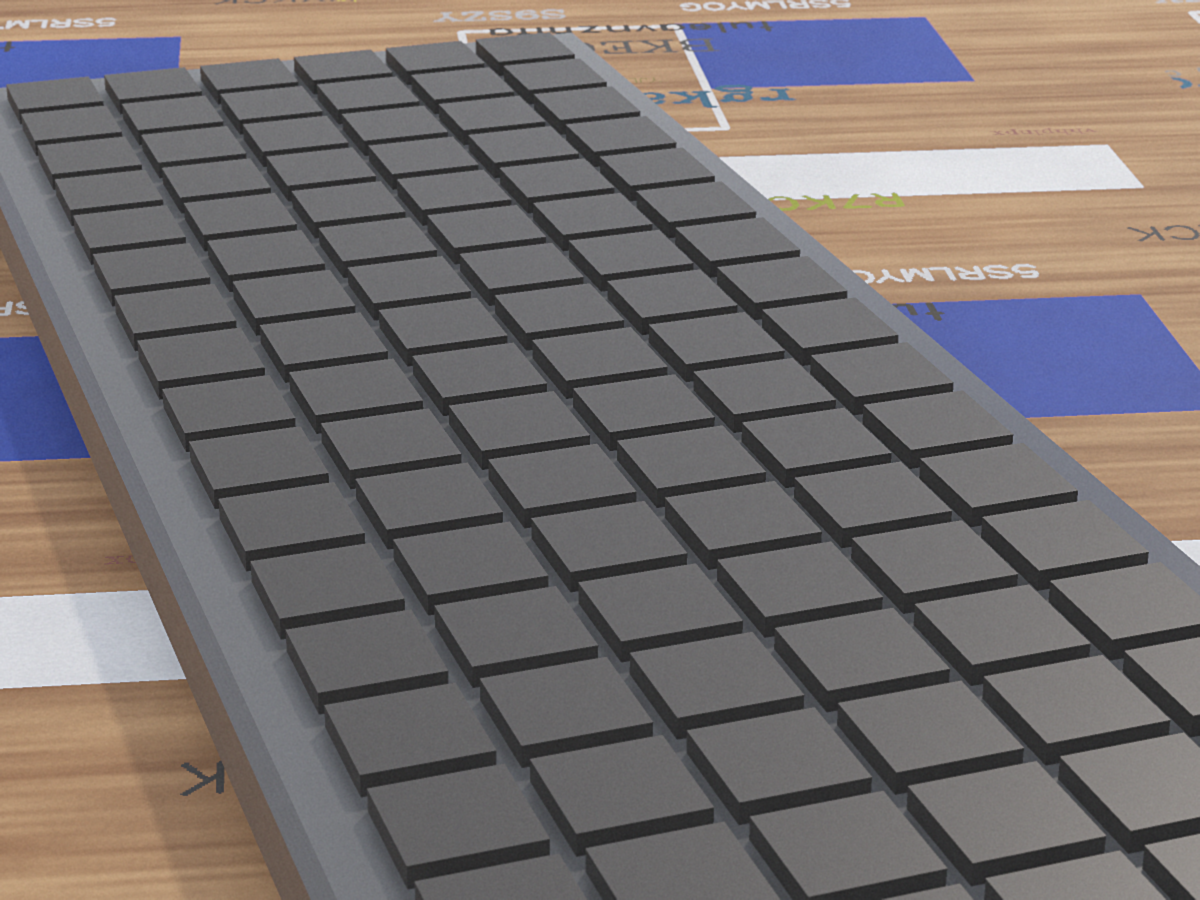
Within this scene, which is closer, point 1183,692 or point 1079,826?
point 1079,826

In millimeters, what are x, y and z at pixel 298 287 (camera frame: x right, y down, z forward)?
(-48, -26, 435)

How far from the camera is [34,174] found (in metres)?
0.49

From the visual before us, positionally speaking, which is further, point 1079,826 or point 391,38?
point 391,38

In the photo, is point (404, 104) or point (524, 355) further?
point (404, 104)

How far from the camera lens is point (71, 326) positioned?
428 millimetres

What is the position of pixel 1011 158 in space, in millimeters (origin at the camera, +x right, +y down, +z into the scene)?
(82, -58, 545)

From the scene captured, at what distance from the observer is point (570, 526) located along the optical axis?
0.36 meters

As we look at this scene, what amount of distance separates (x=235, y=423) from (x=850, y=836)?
0.430 ft

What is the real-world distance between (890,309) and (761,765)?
14.4 cm

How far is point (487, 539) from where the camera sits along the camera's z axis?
35.7cm

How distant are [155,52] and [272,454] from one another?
24.7 cm

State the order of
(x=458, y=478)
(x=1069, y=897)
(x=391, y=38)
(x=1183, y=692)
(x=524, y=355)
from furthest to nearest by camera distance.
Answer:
(x=391, y=38) → (x=524, y=355) → (x=458, y=478) → (x=1183, y=692) → (x=1069, y=897)

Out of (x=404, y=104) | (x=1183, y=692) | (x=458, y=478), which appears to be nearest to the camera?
(x=1183, y=692)

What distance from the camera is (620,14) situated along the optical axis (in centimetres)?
63.3

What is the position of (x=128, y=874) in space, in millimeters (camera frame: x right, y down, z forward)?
(-55, 49, 317)

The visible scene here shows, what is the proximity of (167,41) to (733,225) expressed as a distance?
0.20m

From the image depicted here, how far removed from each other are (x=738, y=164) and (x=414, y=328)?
138mm

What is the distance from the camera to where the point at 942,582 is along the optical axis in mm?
347

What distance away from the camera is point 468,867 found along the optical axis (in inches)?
11.48

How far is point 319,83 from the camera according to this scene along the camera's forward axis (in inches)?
20.98

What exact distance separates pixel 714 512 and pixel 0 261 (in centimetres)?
18.1

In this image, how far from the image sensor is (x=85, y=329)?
1.400 feet
